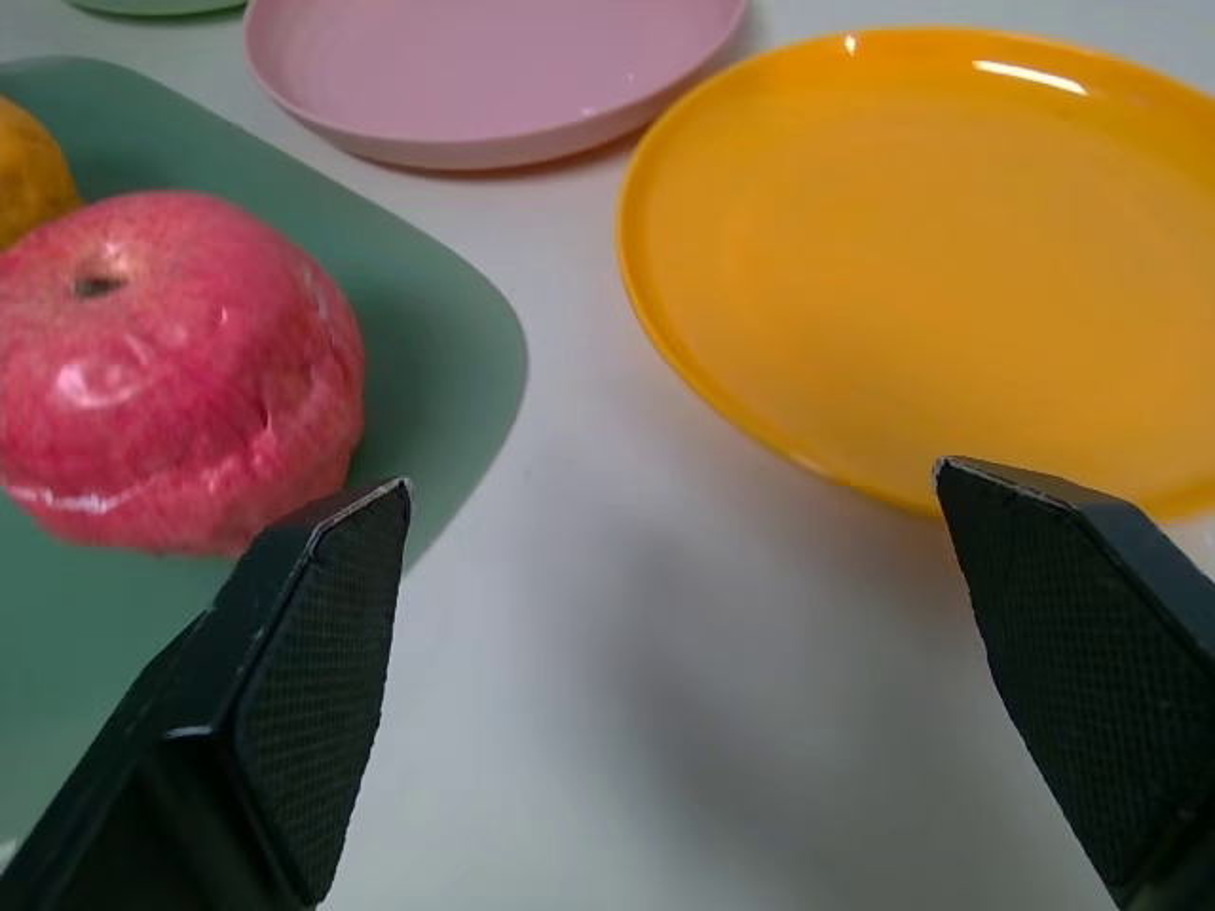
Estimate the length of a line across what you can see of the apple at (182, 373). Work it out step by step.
Actual span: about 7.5 cm
Edge pixels: (182, 192), (182, 553)
Span in the image = 553 - 192 = 361 px
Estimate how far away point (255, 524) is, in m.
0.148
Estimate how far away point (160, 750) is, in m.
0.054
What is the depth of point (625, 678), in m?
0.168
